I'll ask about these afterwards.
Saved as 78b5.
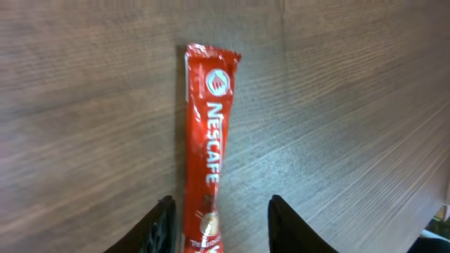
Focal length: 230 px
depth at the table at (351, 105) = 23 centimetres
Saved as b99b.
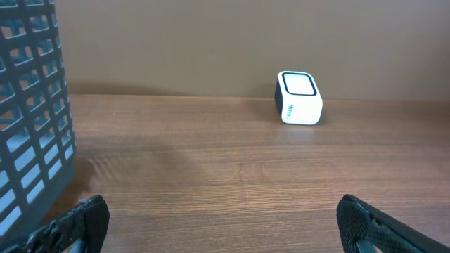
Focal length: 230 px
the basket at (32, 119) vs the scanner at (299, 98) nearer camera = the basket
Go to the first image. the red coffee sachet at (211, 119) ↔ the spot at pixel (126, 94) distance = 5 centimetres
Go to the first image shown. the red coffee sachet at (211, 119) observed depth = 13 centimetres
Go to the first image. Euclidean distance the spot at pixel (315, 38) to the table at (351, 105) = 9 centimetres
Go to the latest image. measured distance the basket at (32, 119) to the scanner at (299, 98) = 46 centimetres
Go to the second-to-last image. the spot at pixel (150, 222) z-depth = 7 centimetres
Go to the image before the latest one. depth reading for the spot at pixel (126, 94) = 12 centimetres
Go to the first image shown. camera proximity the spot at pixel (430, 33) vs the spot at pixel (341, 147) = the spot at pixel (341, 147)
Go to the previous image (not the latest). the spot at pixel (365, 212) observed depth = 30 centimetres
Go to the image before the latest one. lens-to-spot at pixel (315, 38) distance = 18 centimetres
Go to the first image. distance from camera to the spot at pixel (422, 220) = 45 centimetres
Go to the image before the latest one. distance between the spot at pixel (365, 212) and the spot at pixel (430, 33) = 25 centimetres
